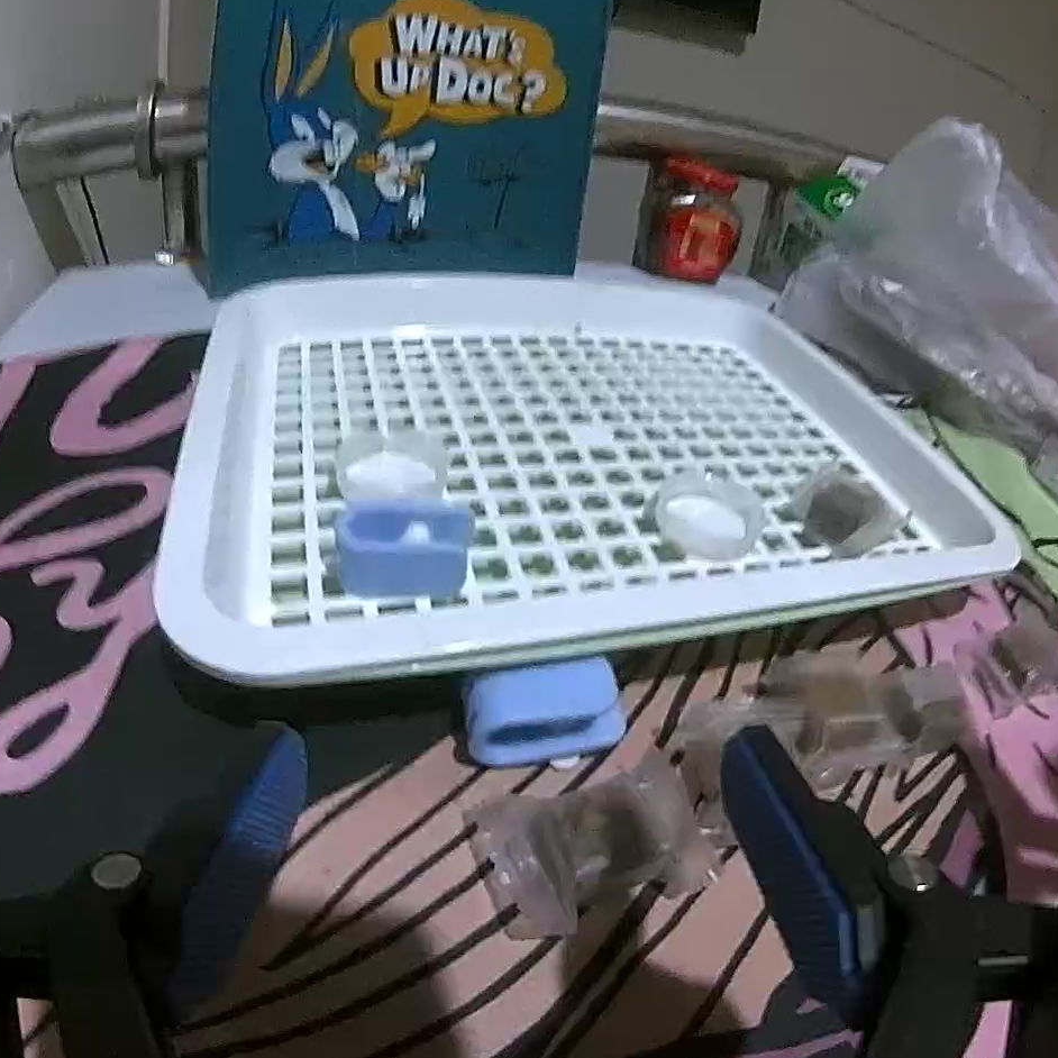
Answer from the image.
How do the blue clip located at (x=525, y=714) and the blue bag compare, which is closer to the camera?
the blue clip
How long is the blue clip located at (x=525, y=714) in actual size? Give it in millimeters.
38 mm
